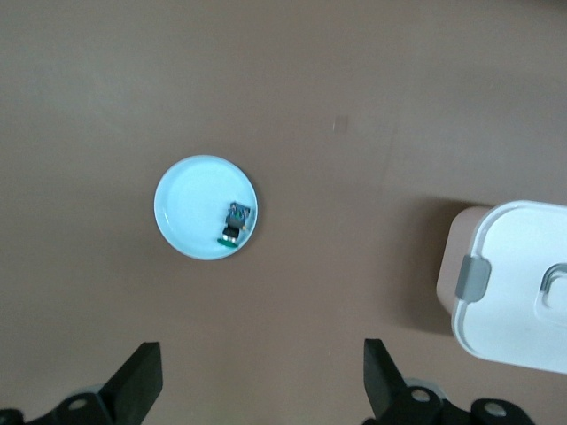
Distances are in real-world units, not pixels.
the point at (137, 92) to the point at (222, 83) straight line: 6.0 inches
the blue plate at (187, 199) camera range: 24.5 inches
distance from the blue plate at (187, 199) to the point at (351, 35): 15.8 inches
